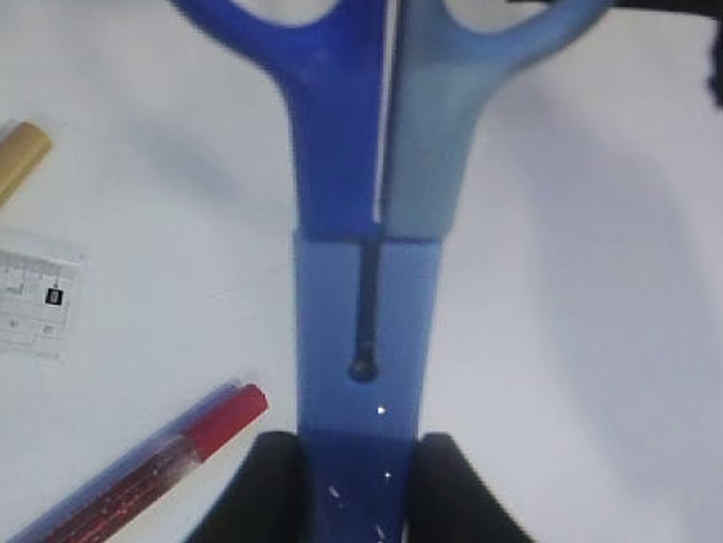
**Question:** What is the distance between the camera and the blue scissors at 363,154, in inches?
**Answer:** Estimated at 3.6 in.

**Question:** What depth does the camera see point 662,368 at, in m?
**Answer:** 0.449 m, roughly.

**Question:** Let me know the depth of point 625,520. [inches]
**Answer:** Roughly 16.5 in.

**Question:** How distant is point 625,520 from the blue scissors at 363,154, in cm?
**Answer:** That's roughly 38.0 cm.

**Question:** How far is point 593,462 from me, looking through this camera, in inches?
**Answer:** Close to 16.2 in.

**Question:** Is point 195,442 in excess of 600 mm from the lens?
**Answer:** Nope

